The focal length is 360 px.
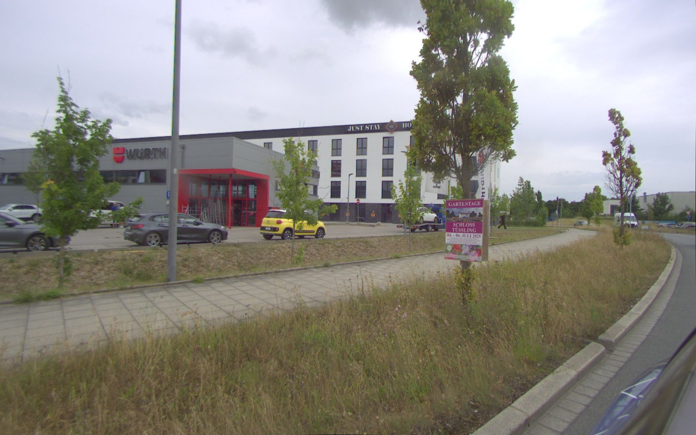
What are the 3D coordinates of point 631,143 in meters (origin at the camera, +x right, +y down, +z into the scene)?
(11.17, -2.60, 13.96)

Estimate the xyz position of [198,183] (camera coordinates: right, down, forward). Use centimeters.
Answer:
(-1207, -240, 2993)

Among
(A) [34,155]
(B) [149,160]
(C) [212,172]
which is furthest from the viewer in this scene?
(B) [149,160]

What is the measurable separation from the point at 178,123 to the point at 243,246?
34.1ft

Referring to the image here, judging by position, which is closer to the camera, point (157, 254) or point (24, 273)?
point (24, 273)

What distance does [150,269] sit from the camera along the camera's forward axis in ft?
41.9

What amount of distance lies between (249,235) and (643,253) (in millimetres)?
18165

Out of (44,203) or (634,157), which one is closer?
(44,203)

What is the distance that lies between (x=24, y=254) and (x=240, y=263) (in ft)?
23.1

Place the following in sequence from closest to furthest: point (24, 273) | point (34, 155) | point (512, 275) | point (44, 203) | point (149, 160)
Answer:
point (512, 275), point (44, 203), point (34, 155), point (24, 273), point (149, 160)

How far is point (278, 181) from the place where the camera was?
13.7 m

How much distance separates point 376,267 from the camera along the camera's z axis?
8.74 meters

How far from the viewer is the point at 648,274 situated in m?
8.05

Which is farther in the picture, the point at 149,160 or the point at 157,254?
the point at 149,160

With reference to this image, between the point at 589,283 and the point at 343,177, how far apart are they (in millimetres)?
49317

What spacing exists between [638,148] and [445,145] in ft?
41.9

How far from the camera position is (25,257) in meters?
11.8

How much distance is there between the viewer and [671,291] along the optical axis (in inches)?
278

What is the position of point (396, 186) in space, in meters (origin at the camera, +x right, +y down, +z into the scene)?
(2.88, -1.41, 19.53)

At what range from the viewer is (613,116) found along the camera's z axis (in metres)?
14.5

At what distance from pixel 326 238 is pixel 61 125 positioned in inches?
542

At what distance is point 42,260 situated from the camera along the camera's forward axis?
37.8 ft

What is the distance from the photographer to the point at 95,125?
29.0ft
